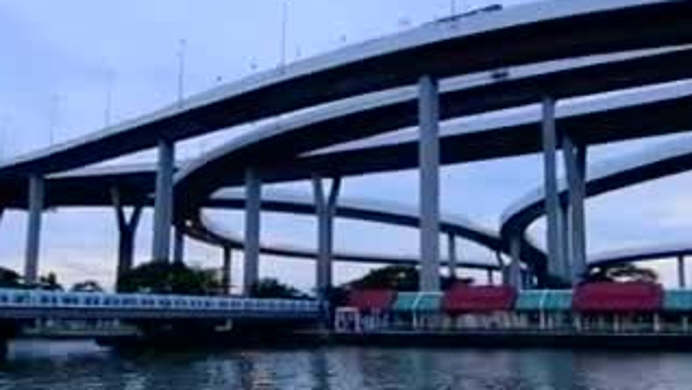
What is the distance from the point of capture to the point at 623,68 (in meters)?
67.0

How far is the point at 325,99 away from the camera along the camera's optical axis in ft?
246

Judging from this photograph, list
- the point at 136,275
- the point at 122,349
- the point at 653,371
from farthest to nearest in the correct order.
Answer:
the point at 136,275, the point at 122,349, the point at 653,371

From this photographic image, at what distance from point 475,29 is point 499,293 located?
20696 millimetres

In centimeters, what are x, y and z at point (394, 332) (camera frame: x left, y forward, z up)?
(-376, 6084, -1041)

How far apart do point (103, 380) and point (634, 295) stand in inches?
1615

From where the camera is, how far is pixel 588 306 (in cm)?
5877

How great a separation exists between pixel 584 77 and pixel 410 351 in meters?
30.6

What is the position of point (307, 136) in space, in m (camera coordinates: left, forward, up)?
(3.65, 80.07, 5.76)

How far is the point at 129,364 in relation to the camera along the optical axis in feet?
131

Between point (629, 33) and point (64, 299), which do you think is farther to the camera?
point (629, 33)

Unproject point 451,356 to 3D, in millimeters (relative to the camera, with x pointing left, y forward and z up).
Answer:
(-6144, 46178, -9331)

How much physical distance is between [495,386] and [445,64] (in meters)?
43.8

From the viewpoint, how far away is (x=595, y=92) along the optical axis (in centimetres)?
7261

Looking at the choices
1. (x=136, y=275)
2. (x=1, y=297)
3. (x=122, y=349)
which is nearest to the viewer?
(x=1, y=297)

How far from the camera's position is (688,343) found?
4887cm

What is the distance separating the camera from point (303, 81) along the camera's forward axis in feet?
230

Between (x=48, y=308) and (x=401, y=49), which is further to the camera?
(x=401, y=49)

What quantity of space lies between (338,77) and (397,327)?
21.8 meters

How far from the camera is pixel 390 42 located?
65251 mm

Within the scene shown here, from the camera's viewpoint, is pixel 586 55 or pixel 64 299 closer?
pixel 64 299

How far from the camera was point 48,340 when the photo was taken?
255 ft

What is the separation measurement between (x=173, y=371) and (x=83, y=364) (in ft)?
24.7
